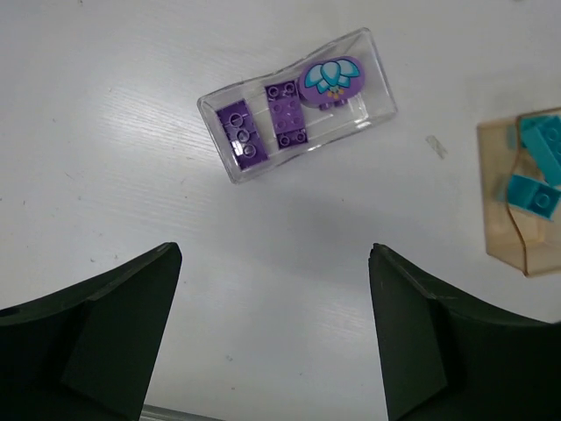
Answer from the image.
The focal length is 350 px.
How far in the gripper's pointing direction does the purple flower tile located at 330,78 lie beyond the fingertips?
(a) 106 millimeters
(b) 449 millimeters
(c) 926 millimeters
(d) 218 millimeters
d
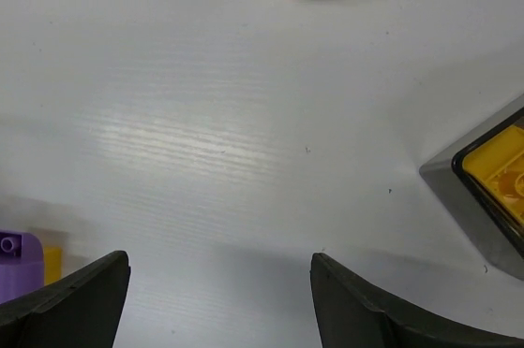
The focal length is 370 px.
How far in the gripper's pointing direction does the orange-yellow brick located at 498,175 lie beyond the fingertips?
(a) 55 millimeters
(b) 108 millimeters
a
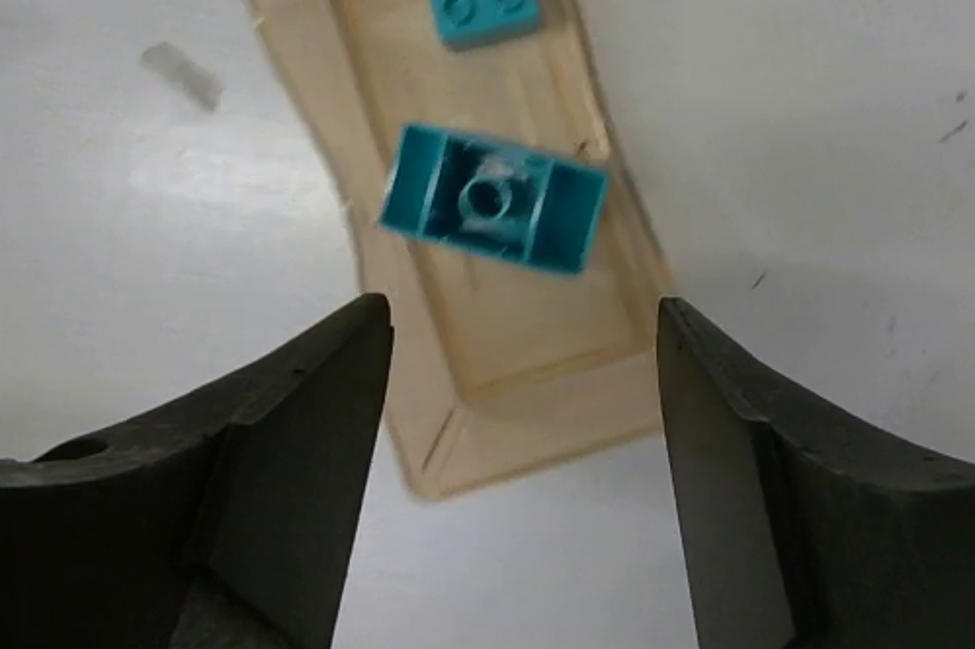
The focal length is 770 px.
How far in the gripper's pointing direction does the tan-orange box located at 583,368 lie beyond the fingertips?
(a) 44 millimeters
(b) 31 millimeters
a
